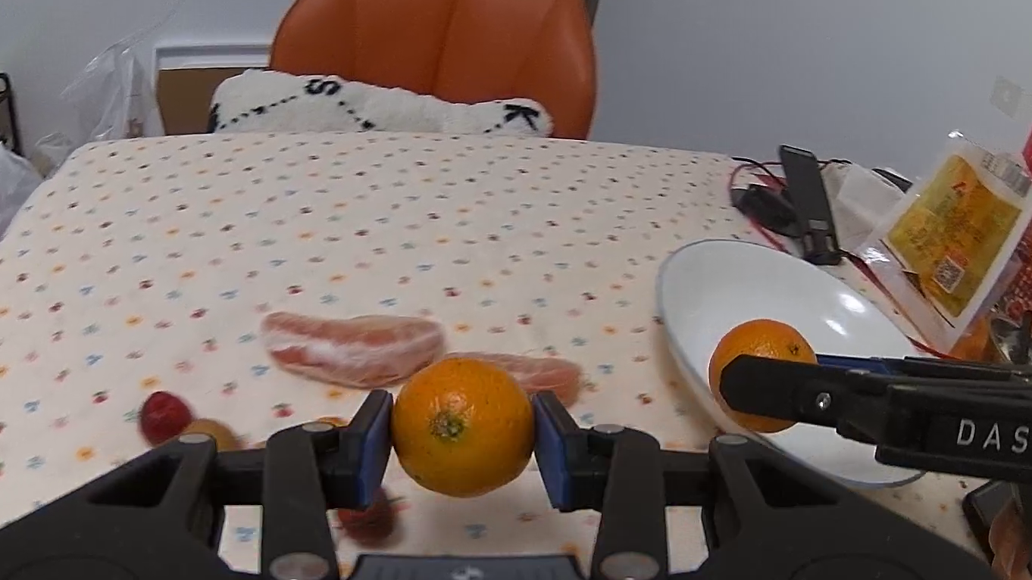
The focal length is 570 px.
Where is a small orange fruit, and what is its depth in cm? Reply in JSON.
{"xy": [461, 418], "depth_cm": 13.2}
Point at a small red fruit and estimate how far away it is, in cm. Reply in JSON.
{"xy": [161, 418], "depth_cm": 19.6}
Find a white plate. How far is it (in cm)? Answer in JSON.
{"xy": [713, 285], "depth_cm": 33.5}
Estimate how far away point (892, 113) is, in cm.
79.0
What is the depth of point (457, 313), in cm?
30.9
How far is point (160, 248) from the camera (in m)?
0.310
